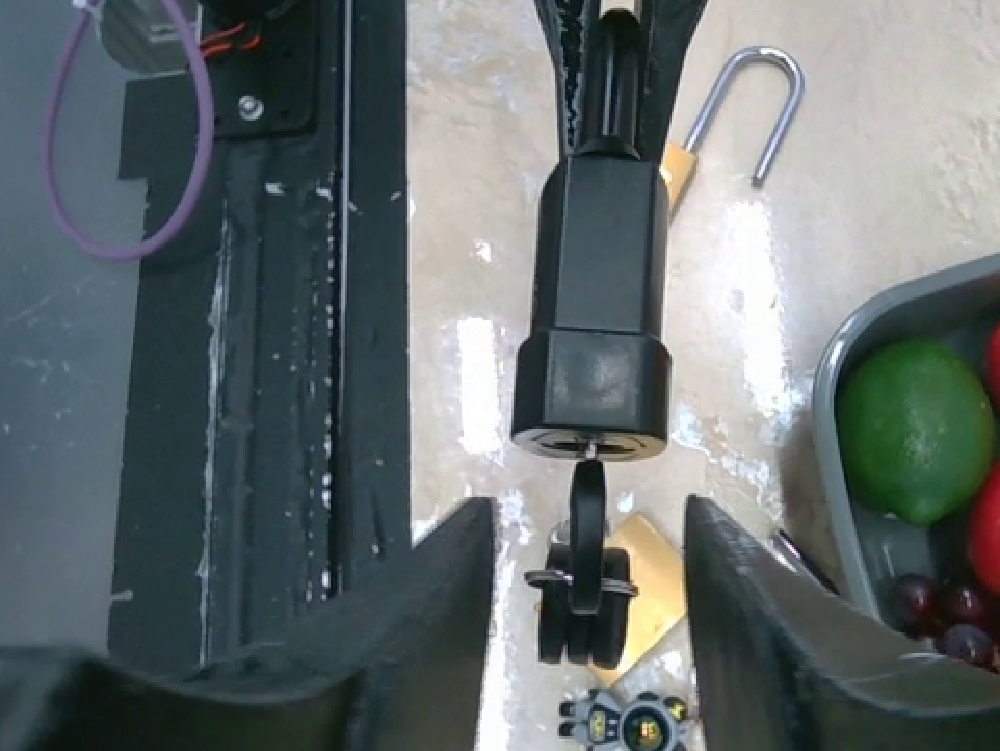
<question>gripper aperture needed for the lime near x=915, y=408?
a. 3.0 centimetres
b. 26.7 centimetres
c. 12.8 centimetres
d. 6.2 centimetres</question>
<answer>d</answer>
